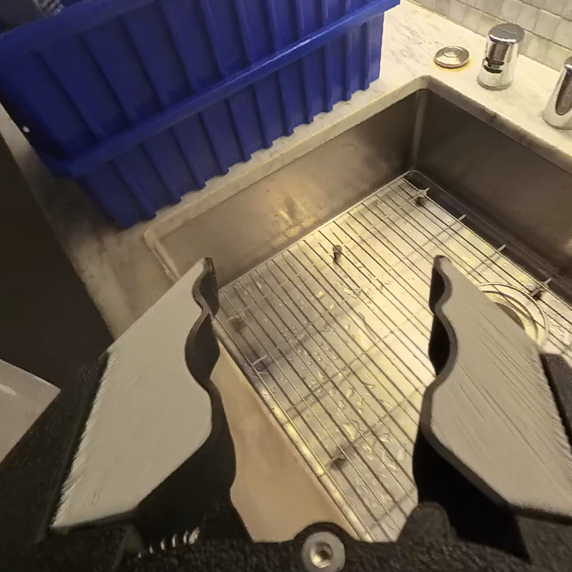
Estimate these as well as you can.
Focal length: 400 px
Input: Depth ordering question: the steel sink at x=366, y=143 in front of the blue bin at x=212, y=31 relative to the camera? True or false?
Output: false
Input: the spot at pixel x=279, y=264 further than 1000 mm from cam
True or false?
Output: false
Input: Tell me the distance from the viewpoint to the spot at pixel x=451, y=182. Use a full sentence.
Output: Along the camera's viewing axis, the spot at pixel x=451, y=182 is 600 mm out.
Input: What's the depth of the spot at pixel x=0, y=164 in this frame? Use a full sentence.
Output: Looking through the camera, the spot at pixel x=0, y=164 is about 2040 mm away.
Input: What's the depth to the spot at pixel x=139, y=418? Use a full sentence.
Output: The distance between the lens and the spot at pixel x=139, y=418 is 77 mm.
